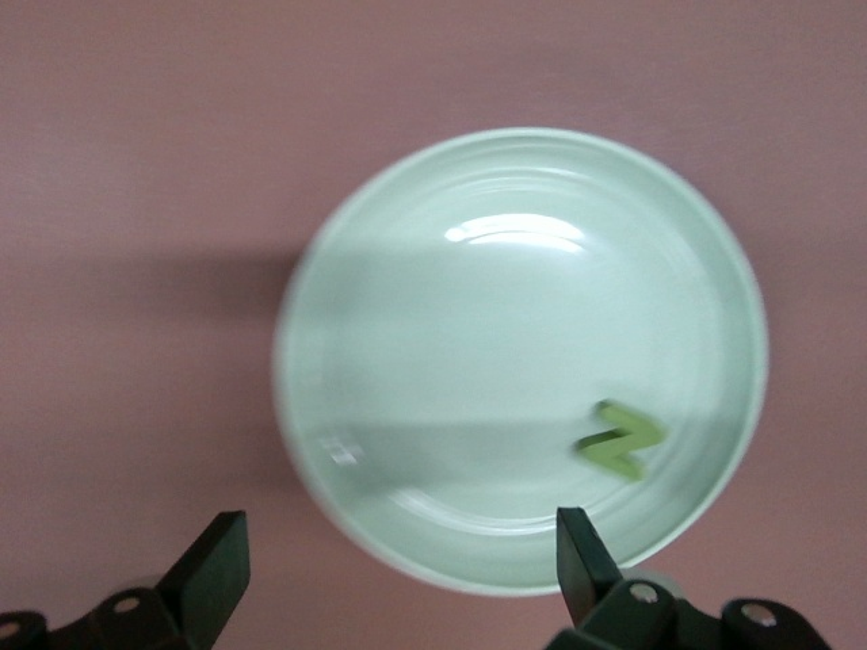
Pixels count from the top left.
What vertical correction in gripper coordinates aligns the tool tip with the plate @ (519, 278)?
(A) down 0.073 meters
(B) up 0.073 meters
B
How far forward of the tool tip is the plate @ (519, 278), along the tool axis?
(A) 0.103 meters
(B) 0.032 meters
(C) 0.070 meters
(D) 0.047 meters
C
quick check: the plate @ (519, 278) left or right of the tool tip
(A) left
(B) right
B
